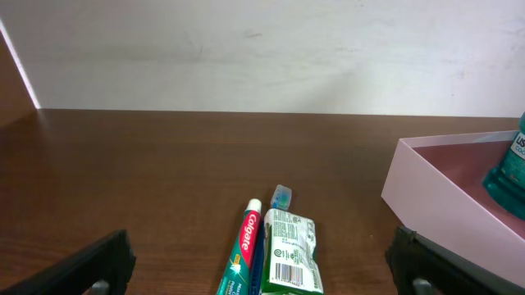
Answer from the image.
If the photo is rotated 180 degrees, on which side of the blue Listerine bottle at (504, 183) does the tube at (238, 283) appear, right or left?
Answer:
right
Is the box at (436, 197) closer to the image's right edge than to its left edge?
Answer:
yes
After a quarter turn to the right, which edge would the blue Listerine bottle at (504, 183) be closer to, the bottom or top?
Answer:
bottom
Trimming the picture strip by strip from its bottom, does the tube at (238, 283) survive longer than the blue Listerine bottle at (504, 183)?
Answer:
no
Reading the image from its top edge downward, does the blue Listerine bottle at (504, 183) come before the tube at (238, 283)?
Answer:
yes
